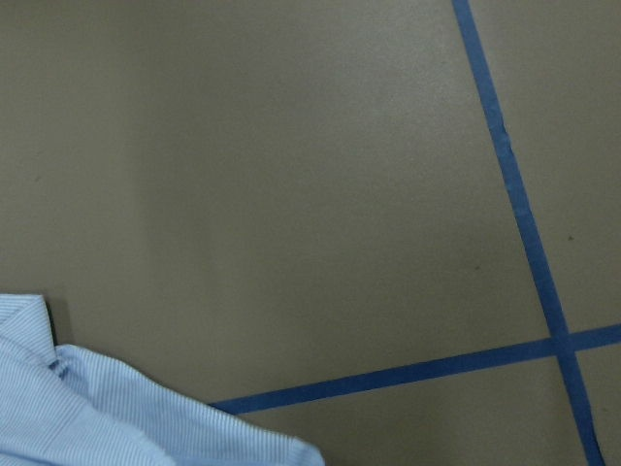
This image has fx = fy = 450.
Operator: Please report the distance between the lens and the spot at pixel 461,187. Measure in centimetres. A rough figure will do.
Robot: 27 cm
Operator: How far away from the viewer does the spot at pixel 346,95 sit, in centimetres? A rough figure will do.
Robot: 29 cm
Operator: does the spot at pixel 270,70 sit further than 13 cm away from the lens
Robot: Yes
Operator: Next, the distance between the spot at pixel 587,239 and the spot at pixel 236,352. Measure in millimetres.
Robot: 219 mm
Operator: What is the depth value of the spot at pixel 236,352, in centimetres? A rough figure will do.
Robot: 28 cm
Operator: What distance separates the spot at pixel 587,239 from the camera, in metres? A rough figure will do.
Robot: 0.26 m
